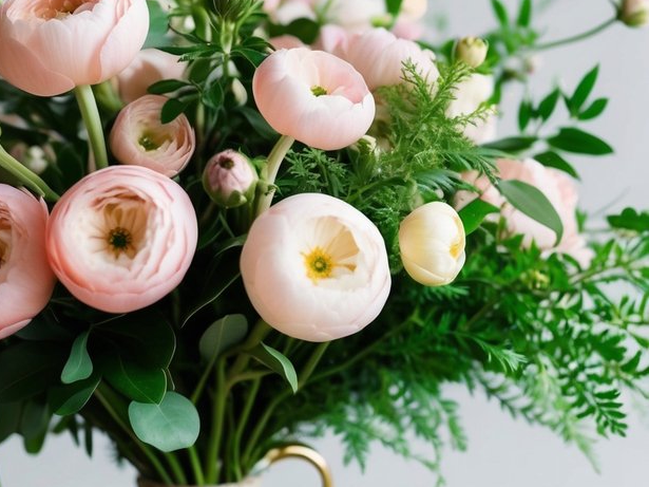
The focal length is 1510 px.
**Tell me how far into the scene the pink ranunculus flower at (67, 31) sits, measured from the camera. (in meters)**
0.542

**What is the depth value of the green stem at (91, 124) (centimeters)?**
58.2

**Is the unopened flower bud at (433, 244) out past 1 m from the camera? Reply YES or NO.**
NO

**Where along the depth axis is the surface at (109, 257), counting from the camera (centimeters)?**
54.5

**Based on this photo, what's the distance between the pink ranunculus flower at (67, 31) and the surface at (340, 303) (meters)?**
0.139

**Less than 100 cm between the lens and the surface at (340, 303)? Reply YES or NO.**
YES

